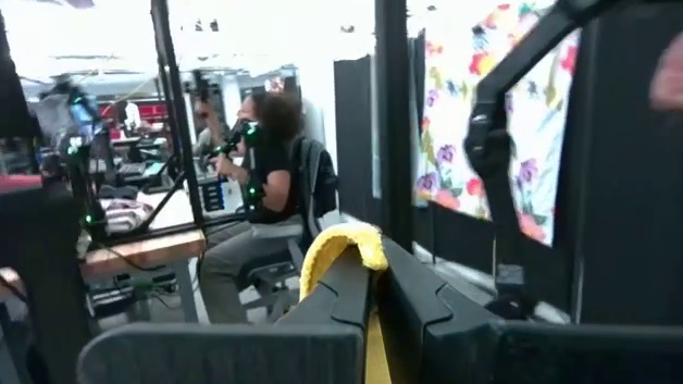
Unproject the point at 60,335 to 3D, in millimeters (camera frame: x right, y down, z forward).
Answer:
(-273, 139, 337)

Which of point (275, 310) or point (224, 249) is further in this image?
point (275, 310)

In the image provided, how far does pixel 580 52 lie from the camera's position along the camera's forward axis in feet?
5.15

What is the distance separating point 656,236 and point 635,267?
0.16m

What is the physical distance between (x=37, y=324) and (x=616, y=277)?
198.1 centimetres

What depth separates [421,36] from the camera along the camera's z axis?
253.9cm

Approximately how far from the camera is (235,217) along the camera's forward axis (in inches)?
60.14

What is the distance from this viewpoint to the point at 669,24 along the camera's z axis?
4.197 ft

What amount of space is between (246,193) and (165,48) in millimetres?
647

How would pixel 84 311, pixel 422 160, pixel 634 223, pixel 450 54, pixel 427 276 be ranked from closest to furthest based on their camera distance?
pixel 427 276 < pixel 84 311 < pixel 634 223 < pixel 450 54 < pixel 422 160

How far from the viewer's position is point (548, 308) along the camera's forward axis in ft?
6.36

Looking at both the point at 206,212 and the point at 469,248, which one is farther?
the point at 469,248

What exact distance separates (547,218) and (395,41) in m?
1.87

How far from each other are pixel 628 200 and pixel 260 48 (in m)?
4.05

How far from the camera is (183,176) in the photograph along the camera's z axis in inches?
57.45

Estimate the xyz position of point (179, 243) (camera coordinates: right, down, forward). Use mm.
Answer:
(-605, 192, 1313)

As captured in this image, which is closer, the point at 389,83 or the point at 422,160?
the point at 389,83

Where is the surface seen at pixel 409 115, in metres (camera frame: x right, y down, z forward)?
(0.079, -0.089, 0.411)

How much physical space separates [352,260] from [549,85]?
2.06 meters

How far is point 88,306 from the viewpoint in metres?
0.36

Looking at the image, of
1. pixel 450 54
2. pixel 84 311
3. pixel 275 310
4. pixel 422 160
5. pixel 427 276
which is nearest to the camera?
pixel 427 276

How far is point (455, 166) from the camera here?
246.1 centimetres

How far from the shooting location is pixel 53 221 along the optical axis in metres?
0.33
